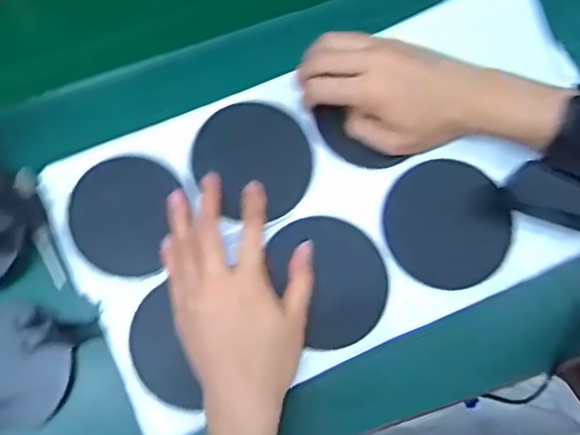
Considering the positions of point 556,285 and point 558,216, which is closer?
point 558,216

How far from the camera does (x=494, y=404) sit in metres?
0.53

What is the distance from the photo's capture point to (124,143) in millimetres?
466

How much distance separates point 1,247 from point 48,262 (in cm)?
3.8

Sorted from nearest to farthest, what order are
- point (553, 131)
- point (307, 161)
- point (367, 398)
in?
1. point (553, 131)
2. point (307, 161)
3. point (367, 398)

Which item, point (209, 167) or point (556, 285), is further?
point (556, 285)

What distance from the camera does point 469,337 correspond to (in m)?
0.52

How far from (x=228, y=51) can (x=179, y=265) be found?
369mm

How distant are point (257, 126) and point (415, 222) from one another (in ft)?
0.45

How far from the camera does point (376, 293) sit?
0.43 m

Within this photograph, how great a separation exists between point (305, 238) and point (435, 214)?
0.313 feet

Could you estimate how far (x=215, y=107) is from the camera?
46.8 cm

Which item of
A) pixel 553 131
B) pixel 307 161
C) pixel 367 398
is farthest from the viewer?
pixel 367 398

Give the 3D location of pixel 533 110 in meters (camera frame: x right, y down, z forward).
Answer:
(0.165, -0.073, 0.417)

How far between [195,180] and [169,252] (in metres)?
0.06

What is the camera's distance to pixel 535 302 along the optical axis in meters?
0.50

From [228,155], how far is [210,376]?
16.2cm

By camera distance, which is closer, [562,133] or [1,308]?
[562,133]

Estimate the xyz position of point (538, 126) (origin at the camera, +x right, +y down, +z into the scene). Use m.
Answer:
(0.167, -0.061, 0.414)

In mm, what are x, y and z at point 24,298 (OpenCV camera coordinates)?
(-213, 64, 472)

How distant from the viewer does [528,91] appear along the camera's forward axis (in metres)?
0.42

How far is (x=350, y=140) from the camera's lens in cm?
44.7

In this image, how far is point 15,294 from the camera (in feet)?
1.55
